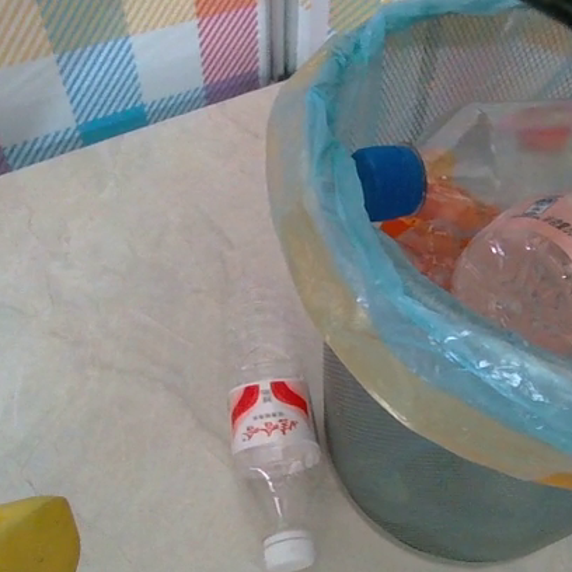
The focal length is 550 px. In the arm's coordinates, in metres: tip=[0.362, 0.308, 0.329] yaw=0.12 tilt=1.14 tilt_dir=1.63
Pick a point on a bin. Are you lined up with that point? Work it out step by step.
Bin: at (424, 489)
Spot straight below the gripper: below the image
Error right in the image ≈ 0.064 m
Error up in the image ≈ 0.080 m
Image right, in the arm's axes = (cos(yaw), sin(yaw)) = (cos(0.12), sin(0.12)) = (0.993, 0.120)
Image up, in the arm's axes = (-sin(yaw), cos(yaw)) = (-0.120, 0.993)
Move = error right · image right + error up · image up = 0.064 · (0.993, 0.120) + 0.080 · (-0.120, 0.993) = (0.054, 0.087) m
New position = tip + move = (0.362, 0.308) + (0.054, 0.087) = (0.416, 0.395) m
Distance to move = √(0.054² + 0.087²) = 0.102 m
Lined up (within 0.02 m)? 0.102 ≥ 0.02, so no
